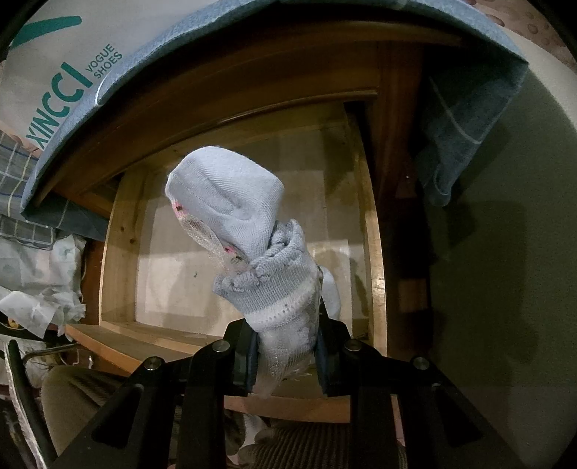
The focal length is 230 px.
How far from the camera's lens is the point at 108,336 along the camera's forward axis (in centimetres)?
17.6

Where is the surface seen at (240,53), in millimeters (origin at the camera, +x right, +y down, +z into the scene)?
(-21, -79, 75)

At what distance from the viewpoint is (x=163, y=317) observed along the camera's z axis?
272 mm

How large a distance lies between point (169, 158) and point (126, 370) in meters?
0.323

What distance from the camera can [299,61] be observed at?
0.333 feet

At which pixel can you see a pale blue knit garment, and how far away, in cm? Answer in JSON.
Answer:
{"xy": [243, 215], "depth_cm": 9.9}

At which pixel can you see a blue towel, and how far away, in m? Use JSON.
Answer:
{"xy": [462, 129], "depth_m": 0.092}

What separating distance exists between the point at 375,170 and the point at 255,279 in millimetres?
181

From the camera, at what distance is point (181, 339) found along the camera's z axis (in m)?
0.200

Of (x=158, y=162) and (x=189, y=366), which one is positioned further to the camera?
(x=158, y=162)

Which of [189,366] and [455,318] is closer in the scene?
[189,366]

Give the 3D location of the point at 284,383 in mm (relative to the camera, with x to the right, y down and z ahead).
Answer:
(-2, 84, 109)

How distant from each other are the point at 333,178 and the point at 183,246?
0.718 ft

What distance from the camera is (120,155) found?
0.164m

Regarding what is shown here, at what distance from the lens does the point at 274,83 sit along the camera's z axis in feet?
0.387

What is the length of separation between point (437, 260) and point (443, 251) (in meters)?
0.031

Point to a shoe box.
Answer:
(65, 78)

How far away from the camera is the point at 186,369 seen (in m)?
0.067

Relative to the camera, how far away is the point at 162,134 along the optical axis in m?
0.150

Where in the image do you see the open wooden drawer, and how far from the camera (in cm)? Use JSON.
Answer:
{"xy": [121, 244], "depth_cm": 28.4}

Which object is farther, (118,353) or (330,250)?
(330,250)
